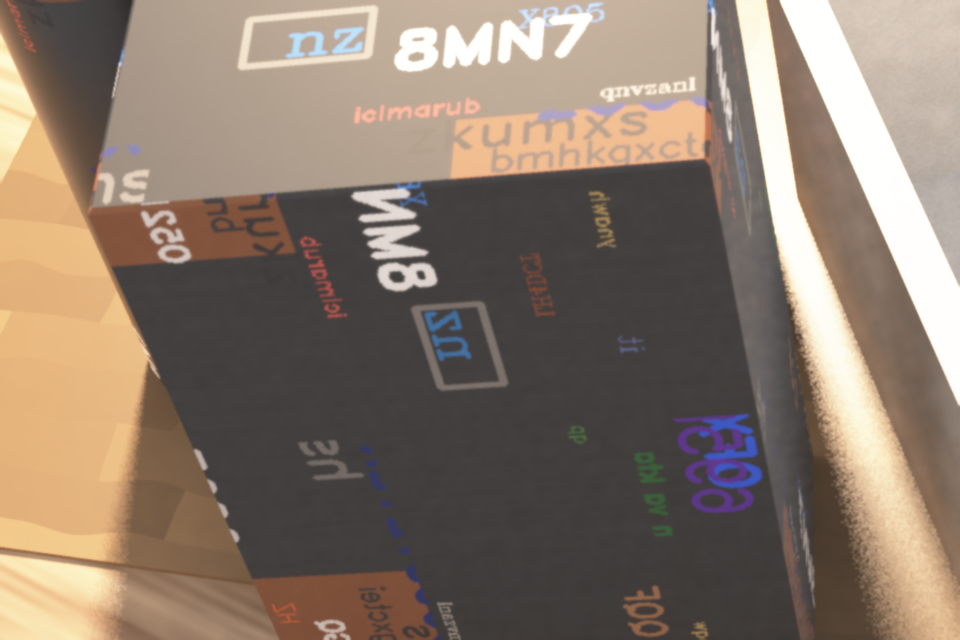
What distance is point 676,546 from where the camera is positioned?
1.589ft

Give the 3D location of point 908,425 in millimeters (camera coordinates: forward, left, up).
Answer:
(542, -84, -21)

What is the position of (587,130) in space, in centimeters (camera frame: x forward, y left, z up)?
(41.6, -1.6, 2.8)

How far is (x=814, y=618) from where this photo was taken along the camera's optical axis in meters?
0.539

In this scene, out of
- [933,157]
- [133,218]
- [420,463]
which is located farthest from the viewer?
[933,157]

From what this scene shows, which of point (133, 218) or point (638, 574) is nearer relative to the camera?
point (133, 218)

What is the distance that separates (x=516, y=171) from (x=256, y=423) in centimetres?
7.8

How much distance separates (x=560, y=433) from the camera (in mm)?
461

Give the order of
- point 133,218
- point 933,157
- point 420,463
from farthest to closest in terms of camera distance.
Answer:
point 933,157 > point 420,463 > point 133,218

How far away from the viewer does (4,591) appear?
0.584 m

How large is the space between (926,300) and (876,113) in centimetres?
4.7

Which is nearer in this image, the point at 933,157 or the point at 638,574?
the point at 638,574

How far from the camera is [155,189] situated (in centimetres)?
42.6

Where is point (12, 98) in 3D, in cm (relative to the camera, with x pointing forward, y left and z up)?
(68.1, 11.5, 5.4)

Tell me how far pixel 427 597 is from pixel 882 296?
0.341 feet

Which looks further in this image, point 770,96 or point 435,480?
point 770,96

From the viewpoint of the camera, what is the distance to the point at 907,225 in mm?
500

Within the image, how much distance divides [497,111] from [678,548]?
0.100 meters

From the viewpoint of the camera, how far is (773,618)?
19.68 inches

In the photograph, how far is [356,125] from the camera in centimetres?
42.6

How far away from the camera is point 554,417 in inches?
18.03

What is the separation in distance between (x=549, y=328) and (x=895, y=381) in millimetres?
124

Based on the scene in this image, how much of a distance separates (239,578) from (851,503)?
12.6 cm
